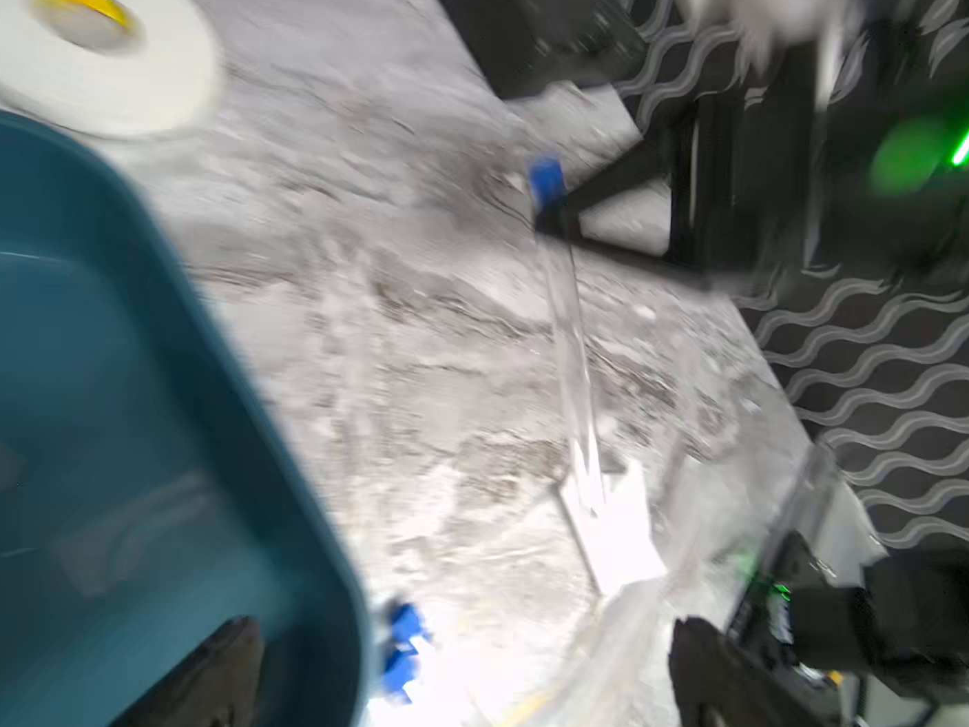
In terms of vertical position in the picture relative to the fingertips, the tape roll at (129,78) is further up.
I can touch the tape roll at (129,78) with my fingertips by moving 18 centimeters left, 11 centimeters up and 22 centimeters forward.
